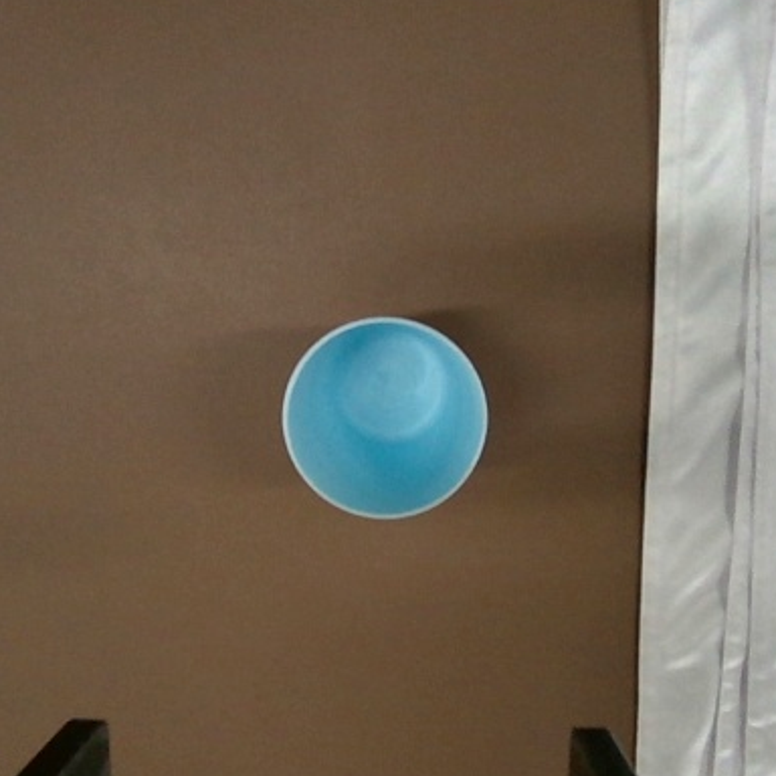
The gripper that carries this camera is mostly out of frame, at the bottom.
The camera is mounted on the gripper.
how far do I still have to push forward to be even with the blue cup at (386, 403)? 217 millimeters.
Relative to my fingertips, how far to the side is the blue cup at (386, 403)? Right: 8 millimeters.
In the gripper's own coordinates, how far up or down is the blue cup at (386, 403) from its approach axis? Up: 74 millimeters.
